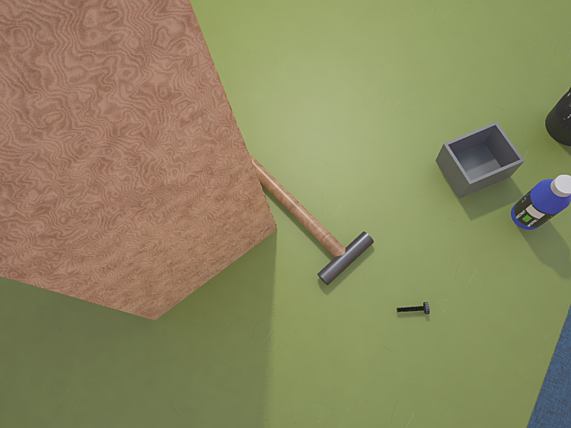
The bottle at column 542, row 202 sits sixty-four centimetres from the camera.
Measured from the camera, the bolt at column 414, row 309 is sixty-eight centimetres away.
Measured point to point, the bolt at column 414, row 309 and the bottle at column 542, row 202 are twenty-five centimetres apart.
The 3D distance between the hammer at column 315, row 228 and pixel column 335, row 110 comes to twenty-six centimetres.
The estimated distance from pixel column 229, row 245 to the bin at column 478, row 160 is forty-eight centimetres.
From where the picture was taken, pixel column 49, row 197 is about thirty-six centimetres away.
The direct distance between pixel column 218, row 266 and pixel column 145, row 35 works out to forty-eight centimetres.
